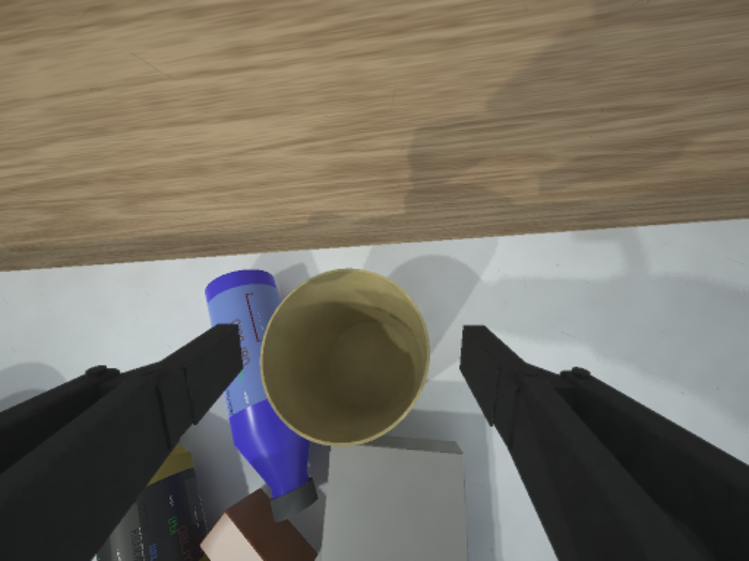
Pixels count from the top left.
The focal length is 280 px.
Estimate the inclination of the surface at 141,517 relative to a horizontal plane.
32°.
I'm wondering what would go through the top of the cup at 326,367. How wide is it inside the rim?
9.3 cm.
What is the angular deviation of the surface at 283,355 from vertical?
3°.
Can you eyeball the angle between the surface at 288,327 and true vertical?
3°.
